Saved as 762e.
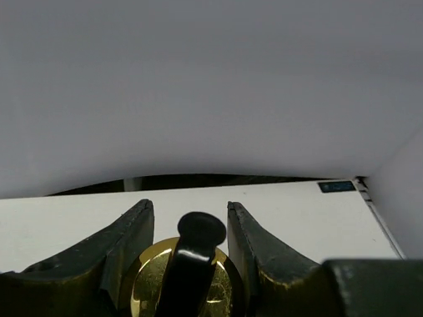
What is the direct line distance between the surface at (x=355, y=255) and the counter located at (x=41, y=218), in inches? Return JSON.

{"estimate_in": 25.7}

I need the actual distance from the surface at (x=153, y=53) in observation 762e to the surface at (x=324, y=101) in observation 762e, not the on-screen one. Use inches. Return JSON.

{"estimate_in": 13.5}

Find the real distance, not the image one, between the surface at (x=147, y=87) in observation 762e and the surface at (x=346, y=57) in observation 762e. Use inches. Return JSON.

{"estimate_in": 13.3}

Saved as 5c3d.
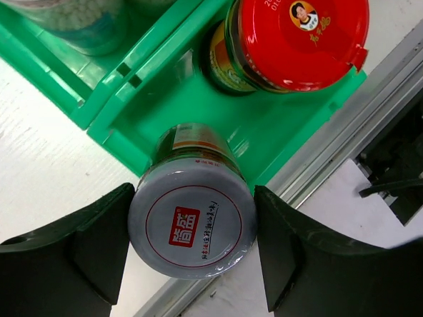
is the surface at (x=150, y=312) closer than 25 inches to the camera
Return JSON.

{"estimate": true}

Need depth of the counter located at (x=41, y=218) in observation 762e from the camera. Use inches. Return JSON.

{"estimate_in": 23.2}

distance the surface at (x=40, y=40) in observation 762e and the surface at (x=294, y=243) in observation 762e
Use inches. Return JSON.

{"estimate_in": 23.3}

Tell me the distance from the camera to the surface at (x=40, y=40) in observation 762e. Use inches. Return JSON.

{"estimate_in": 16.7}

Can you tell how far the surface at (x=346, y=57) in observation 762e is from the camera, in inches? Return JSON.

{"estimate_in": 22.3}

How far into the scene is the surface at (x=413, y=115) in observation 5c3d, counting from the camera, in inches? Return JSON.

{"estimate_in": 12.1}

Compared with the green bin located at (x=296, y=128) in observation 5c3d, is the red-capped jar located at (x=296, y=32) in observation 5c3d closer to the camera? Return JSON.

{"estimate": true}

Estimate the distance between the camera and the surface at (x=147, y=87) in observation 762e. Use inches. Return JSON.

{"estimate_in": 20.9}

